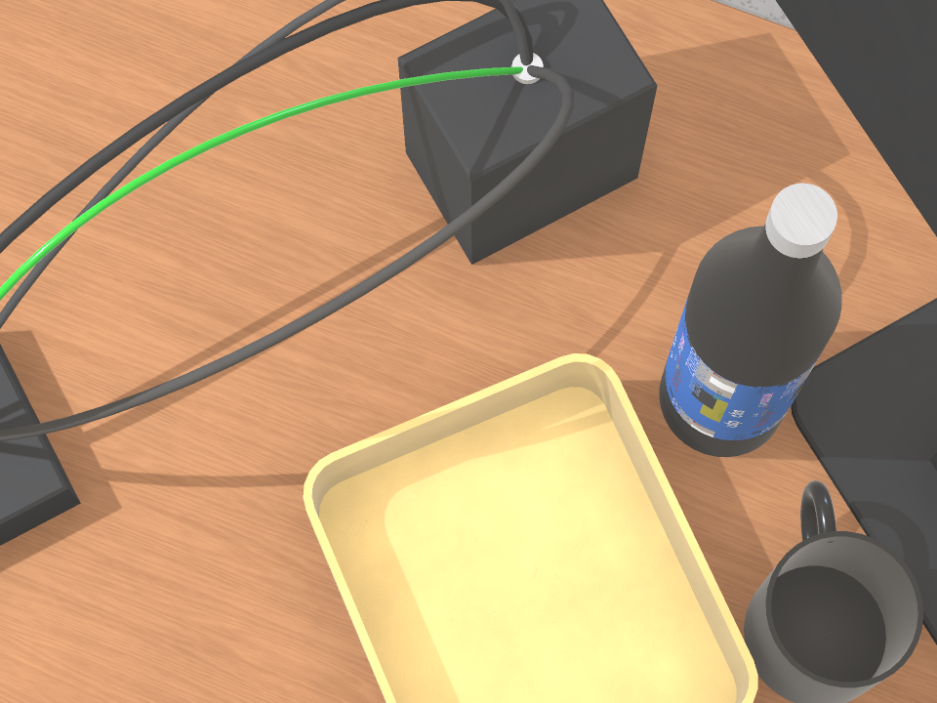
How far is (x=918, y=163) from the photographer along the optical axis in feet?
3.320

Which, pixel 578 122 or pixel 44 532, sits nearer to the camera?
pixel 578 122

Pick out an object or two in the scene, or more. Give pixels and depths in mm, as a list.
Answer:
- mug (833, 611): 1121 mm

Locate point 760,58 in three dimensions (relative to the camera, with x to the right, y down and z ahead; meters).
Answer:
(0.185, -0.186, 1.229)

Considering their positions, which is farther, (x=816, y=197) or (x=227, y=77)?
(x=227, y=77)

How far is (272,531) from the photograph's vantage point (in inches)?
44.87

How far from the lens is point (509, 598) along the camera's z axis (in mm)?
1125

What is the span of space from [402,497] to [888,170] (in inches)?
14.38

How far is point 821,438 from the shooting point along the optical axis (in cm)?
114.5

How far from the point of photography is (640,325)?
1177 millimetres

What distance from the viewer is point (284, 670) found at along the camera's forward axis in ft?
3.661

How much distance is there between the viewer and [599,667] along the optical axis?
1.113 metres

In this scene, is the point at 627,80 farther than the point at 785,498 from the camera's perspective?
No

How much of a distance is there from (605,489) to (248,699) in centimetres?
24.0

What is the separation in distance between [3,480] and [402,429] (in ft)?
0.754

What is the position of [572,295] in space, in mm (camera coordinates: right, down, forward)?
(63, -34, 1182)

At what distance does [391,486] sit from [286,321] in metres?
0.122

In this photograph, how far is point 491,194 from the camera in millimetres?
975
